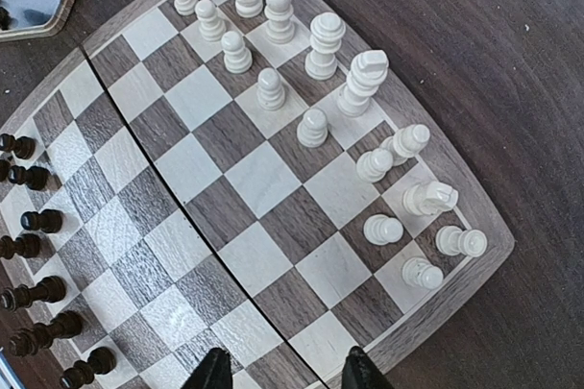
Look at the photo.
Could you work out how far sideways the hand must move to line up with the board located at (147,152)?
That's 7.8 cm left.
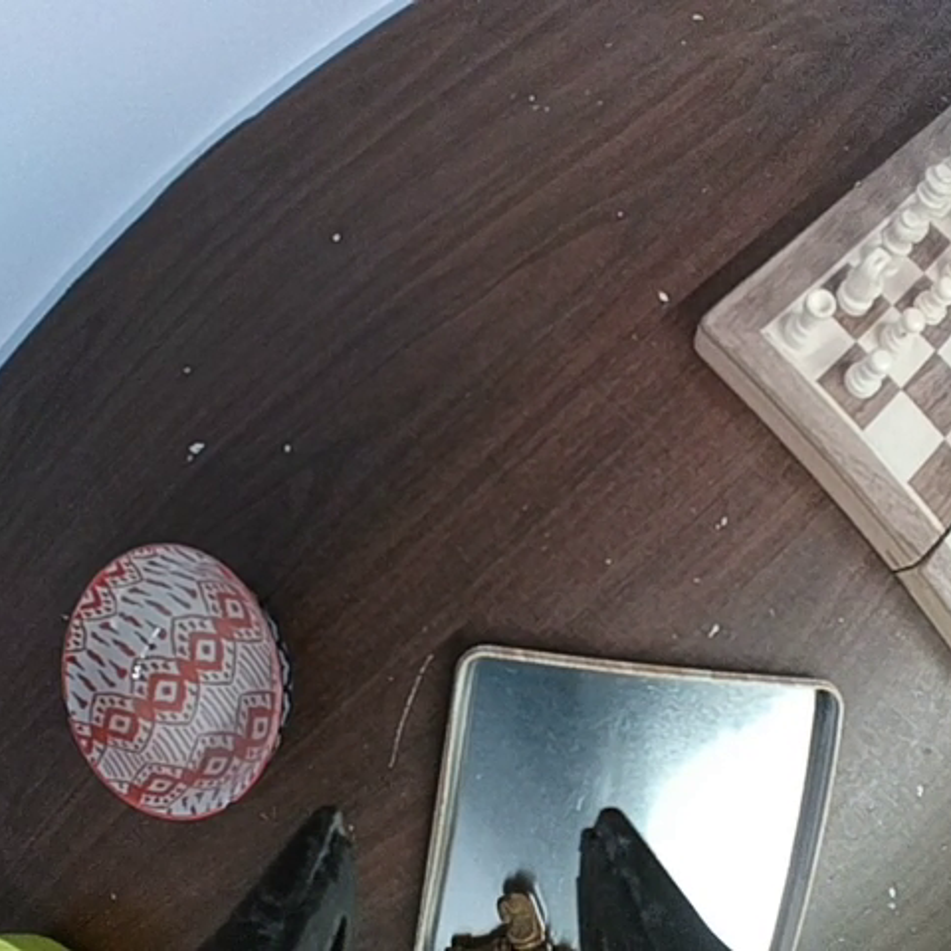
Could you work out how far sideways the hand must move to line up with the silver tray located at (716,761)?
That's 10.8 cm right.
